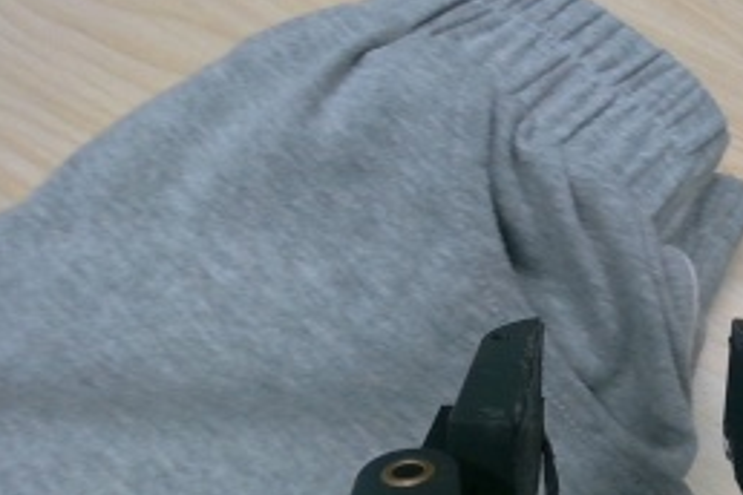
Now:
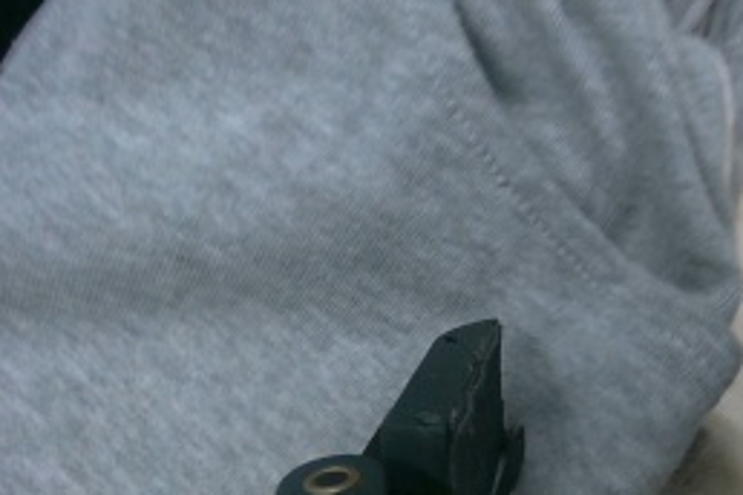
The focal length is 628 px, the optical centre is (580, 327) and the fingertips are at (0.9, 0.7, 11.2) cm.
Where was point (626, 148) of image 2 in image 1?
[618, 329]
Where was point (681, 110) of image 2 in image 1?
[663, 312]
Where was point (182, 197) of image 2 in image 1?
[270, 337]
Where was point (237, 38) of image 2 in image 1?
[320, 206]
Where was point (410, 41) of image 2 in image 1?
[456, 232]
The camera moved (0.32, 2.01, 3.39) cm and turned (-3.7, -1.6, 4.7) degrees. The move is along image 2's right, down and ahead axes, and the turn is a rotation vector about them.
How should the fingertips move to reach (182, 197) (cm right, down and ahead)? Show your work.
Same point in image 1: (270, 337)
Lens distortion: small
Without the rotation = (270, 337) rotated by (3.7, 1.6, -4.7) degrees = (292, 321)
Parallax in y = 321 − 197 = 124 px
Pixels from centre = 321 − 327 = -6 px
Depth = (focal length × move down − pixels from centre × move ahead) / parallax = (628 × 2.01 − (-6) × 3.39) / 124 = (1262.28 − (-20.34)) / 124 = 1282.62 / 124 = 10.3 cm
Right of the camera = (x − centre x) × depth / focal length = (182 − 580) × 10.3 / 628 = -6.5 cm
Down from the camera = (y − centre y) × depth / focal length = (197 − 327) × 10.3 / 628 = -2.1 cm
Offset = (right, down, depth) − fingertips = (-6.5, -2.1, 10.3) − (0.9, 0.7, 11.2) = (-7.4, -2.8, -0.9) cm
Between the fingers? no
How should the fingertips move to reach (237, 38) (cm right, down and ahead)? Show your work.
Same point in image 1: (320, 206)
Lens distortion: small
Without the rotation = (320, 206) rotated by (3.7, 1.6, -4.7) degrees = (326, 186)
Parallax in y = 186 − 38 = 148 px
Pixels from centre = 186 − 327 = -141 px
Depth = (focal length × move down − pixels from centre × move ahead) / parallax = (628 × 2.01 − (-141) × 3.39) / 148 = (1262.28 − (-477.99)) / 148 = 1740.27 / 148 = 11.8 cm
Right of the camera = (x − centre x) × depth / focal length = (237 − 580) × 11.8 / 628 = -6.4 cm
Down from the camera = (y − centre y) × depth / focal length = (38 − 327) × 11.8 / 628 = -5.4 cm
Offset = (right, down, depth) − fingertips = (-6.4, -5.4, 11.8) − (0.9, 0.7, 11.2) = (-7.3, -6.1, 0.6) cm
Between the fingers? no
